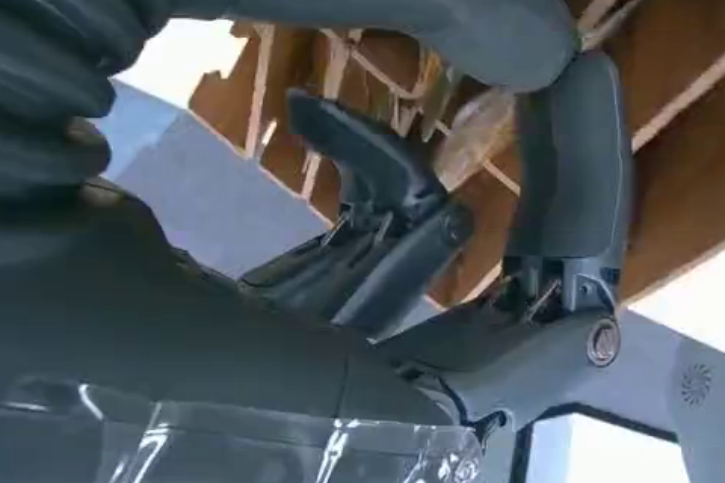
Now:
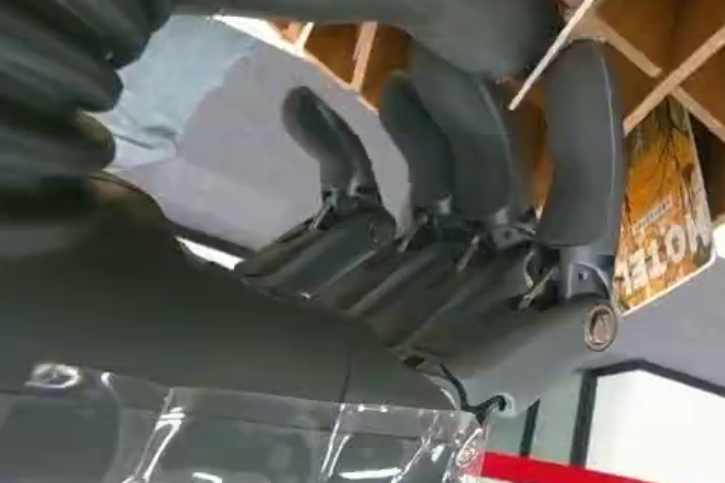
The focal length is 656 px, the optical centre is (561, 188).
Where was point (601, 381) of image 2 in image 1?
[539, 427]
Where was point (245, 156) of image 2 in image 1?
[169, 201]
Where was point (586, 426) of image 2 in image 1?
[522, 475]
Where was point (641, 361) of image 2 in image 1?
[578, 405]
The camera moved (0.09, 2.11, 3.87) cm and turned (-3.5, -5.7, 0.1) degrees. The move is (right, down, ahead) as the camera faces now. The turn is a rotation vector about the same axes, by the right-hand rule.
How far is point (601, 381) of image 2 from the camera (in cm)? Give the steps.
Same point in image 1: (539, 427)
Lens distortion: small
With the camera's turn undone = (539, 427) rotated by (3.5, 5.7, -0.1) degrees = (605, 383)
Parallax in x = 605 - 601 = 4 px, too small to triangulate
Estimated depth ≈ 378.7 cm
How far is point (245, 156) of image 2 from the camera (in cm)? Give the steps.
Same point in image 1: (169, 201)
Lens distortion: small
With the camera's turn undone = (169, 201) rotated by (3.5, 5.7, -0.1) degrees = (253, 162)
Parallax in x = 253 - 245 = 8 px, too small to triangulate
Estimated depth ≈ 217.5 cm
